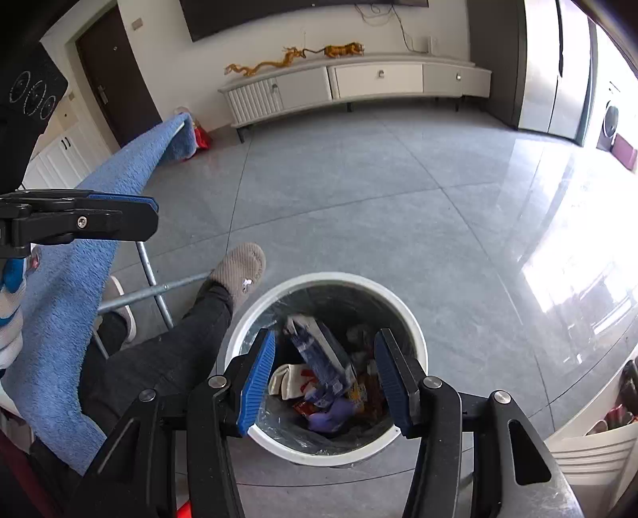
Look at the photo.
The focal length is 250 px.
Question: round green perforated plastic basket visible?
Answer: Nope

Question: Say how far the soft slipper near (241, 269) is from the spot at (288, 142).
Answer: 913 mm

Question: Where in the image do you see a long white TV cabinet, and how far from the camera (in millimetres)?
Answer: (359, 85), 1142 mm

